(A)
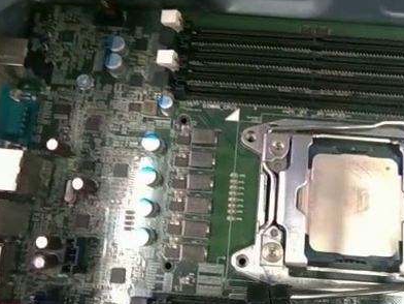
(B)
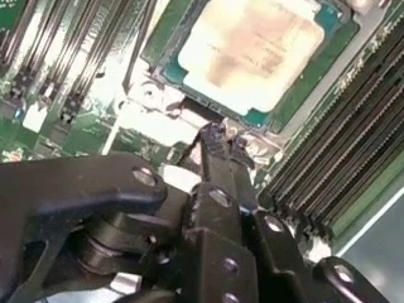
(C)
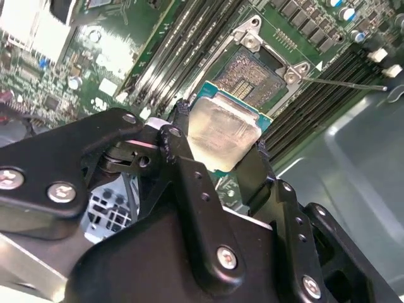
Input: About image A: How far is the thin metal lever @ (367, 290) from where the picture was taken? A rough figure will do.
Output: approx. 17 cm
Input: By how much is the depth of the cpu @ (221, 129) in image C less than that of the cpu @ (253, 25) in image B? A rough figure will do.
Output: 4 cm
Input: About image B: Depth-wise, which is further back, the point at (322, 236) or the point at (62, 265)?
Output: the point at (322, 236)
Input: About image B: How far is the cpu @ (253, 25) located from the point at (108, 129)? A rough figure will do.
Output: approx. 7 cm
